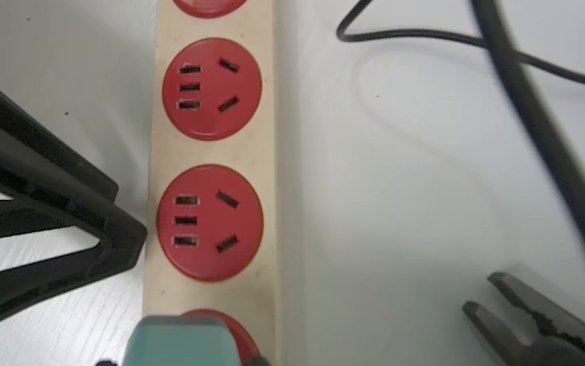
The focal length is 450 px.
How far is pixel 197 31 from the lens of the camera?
16.7cm

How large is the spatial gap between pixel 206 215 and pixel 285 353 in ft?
0.19

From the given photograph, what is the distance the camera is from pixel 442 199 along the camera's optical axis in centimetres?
18.8

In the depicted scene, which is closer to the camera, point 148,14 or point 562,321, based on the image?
point 562,321

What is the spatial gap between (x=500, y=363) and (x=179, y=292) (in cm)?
11.0

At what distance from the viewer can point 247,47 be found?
0.546 ft

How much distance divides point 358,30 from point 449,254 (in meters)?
0.09

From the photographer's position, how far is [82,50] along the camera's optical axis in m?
0.20

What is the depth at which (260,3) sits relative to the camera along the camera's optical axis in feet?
0.56

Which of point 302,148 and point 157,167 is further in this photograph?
point 302,148

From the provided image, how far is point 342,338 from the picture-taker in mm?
181

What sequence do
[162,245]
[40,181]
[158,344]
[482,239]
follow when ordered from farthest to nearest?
[482,239]
[162,245]
[40,181]
[158,344]

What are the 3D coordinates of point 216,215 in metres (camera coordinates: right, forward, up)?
(-0.028, 0.158, -0.010)

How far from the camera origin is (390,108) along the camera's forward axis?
0.19m

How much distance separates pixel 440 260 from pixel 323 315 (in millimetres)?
46

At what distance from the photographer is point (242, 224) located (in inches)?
6.19

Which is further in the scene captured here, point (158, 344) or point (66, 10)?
point (66, 10)

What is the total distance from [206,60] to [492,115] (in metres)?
0.11

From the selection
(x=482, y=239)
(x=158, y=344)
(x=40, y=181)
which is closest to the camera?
(x=158, y=344)

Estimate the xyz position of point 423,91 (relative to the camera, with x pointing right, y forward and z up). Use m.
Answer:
(0.048, 0.193, 0.035)

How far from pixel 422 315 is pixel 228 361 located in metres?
0.11

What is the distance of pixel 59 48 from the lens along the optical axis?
20.0 centimetres

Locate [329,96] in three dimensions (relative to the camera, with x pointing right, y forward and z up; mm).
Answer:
(13, 193, 34)
